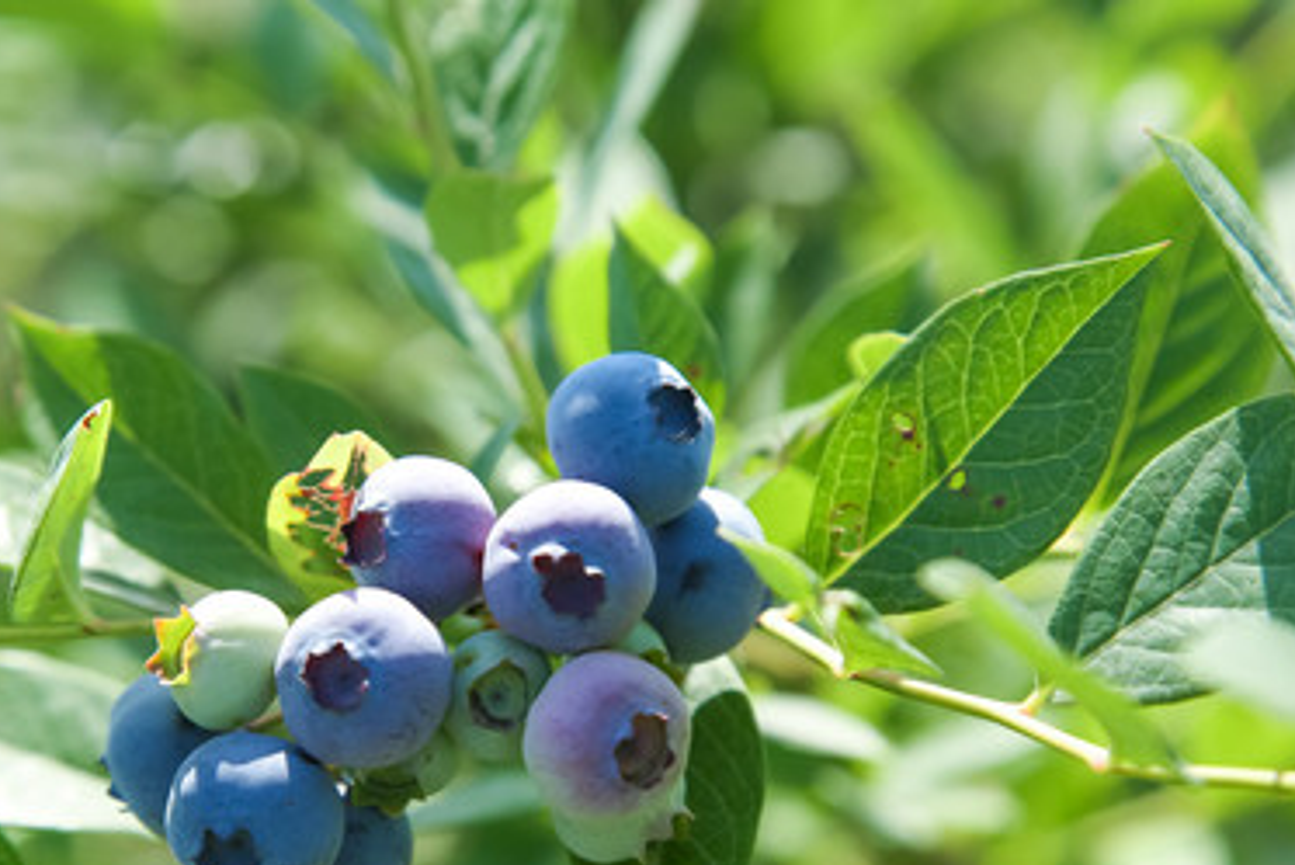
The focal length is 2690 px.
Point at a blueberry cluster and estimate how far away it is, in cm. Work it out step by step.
Position in the image: (453, 658)
Edges: (147, 825), (730, 498)
Size in pixels = √((730 - 147)² + (825 - 498)²) = 668 px
Physical size ≈ 5.7 cm
Depth = focal length · physical size / size in pixels = 2690 · 5.7 / 668 = 23.0 cm
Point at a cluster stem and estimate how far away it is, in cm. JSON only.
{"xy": [1053, 734], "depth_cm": 23.4}
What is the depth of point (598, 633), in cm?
22.4
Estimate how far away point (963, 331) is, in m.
0.23
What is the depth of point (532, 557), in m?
0.22
